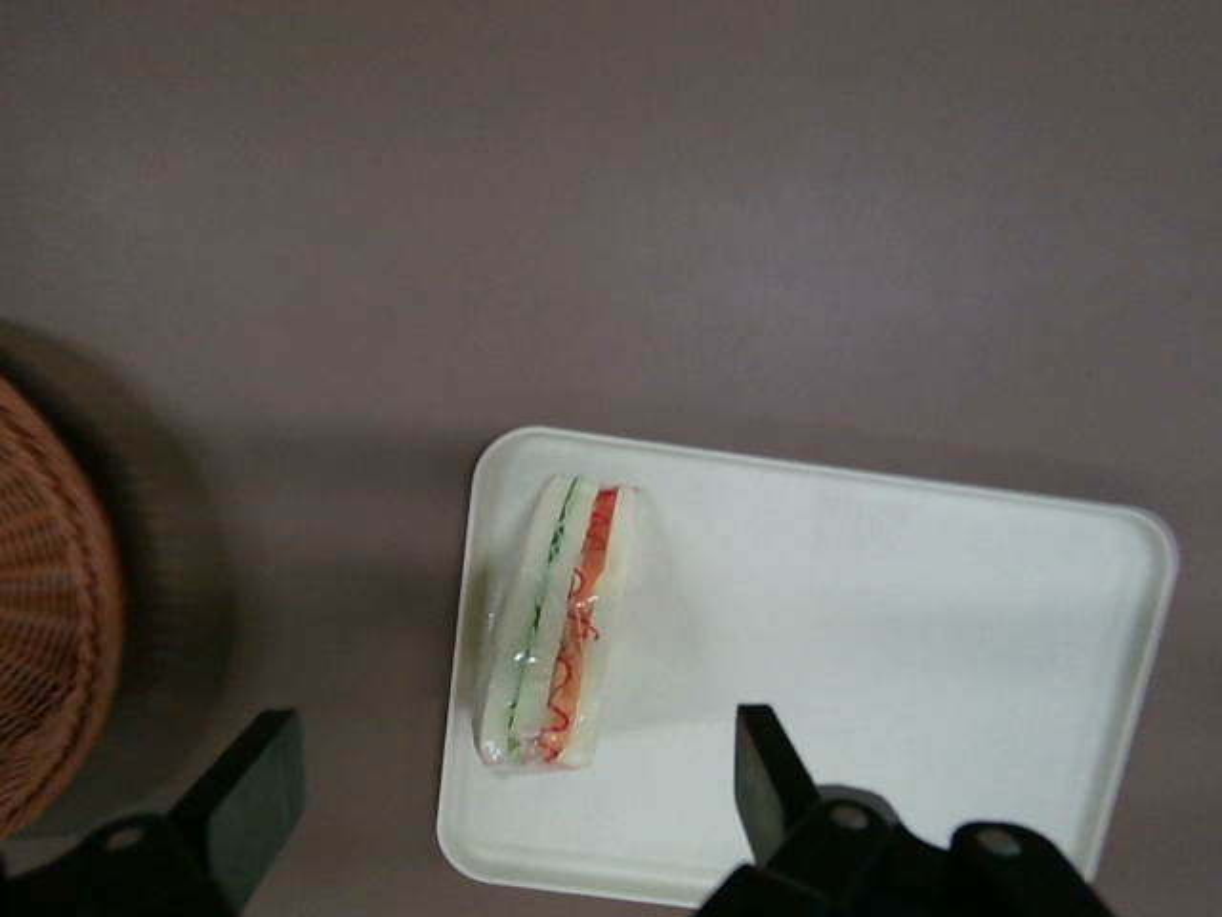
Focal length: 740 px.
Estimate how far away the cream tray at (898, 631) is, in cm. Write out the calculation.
True size ≈ 38.2 cm
Edge pixels: (454, 647), (1132, 733)
Size in pixels = √((1132 − 454)² + (733 − 647)²) = 683 px
Distance from the camera = focal length × true size / size in pixels = 740 × 38.2 / 683 = 41.4 cm
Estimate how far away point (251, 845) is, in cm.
12.2
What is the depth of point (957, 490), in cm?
39.4
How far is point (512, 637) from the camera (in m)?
0.386
